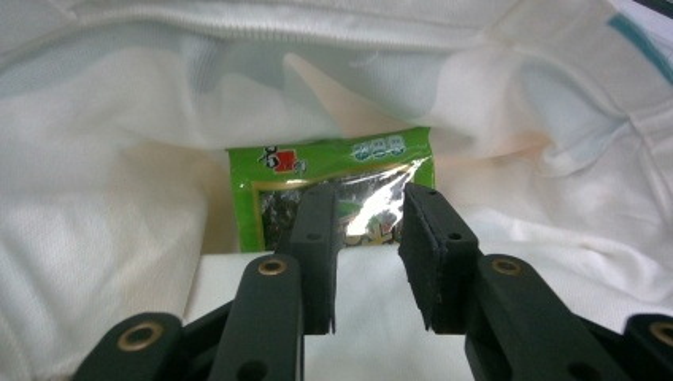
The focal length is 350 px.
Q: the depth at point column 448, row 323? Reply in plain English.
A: The camera sees point column 448, row 323 at a depth of 8.0 cm.
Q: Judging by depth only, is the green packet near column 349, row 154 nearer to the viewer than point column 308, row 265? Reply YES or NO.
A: NO
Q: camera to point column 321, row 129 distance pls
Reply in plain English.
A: Measured from the camera, point column 321, row 129 is 17.8 cm away.
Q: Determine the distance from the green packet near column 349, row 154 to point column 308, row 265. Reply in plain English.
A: Measured point to point, the green packet near column 349, row 154 and point column 308, row 265 are 11.7 cm apart.
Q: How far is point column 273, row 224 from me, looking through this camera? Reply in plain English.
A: The camera is separated from point column 273, row 224 by 18.3 cm.
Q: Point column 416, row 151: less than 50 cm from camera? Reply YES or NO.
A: YES
